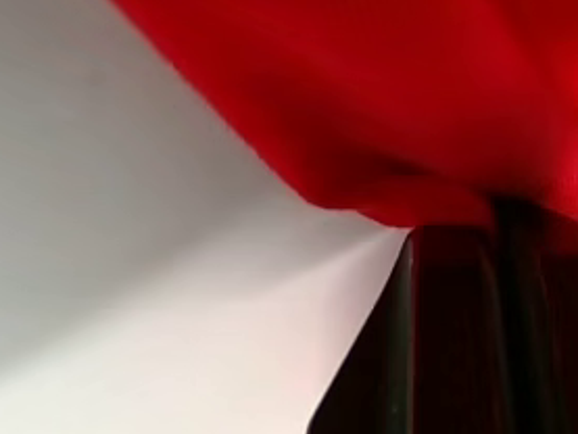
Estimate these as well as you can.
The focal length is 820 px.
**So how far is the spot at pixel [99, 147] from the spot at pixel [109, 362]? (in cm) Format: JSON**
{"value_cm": 3.2}

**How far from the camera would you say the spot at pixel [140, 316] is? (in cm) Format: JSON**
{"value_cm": 10.0}

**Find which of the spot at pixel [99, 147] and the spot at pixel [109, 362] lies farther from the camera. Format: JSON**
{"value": "spot at pixel [109, 362]"}

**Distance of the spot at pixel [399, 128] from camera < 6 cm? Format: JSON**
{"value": false}

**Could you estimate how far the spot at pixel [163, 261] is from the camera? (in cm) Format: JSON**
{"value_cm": 9.4}

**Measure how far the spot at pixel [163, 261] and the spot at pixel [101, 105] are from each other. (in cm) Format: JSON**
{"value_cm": 2.2}

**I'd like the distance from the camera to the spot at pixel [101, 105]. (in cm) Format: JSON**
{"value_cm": 7.9}

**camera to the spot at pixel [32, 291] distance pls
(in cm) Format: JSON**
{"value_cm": 9.2}

